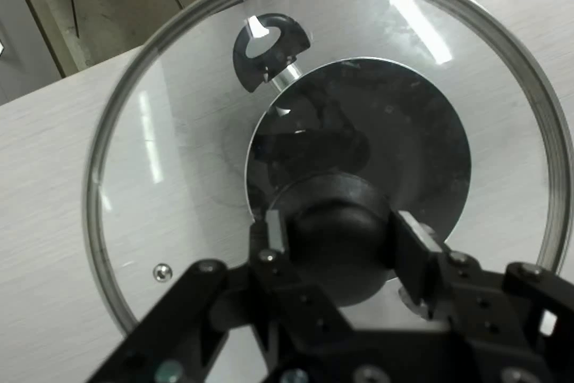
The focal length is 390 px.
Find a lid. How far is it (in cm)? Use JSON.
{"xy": [489, 142], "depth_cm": 51.7}
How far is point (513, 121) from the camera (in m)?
0.514
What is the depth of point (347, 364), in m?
0.075
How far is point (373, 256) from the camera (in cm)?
15.0
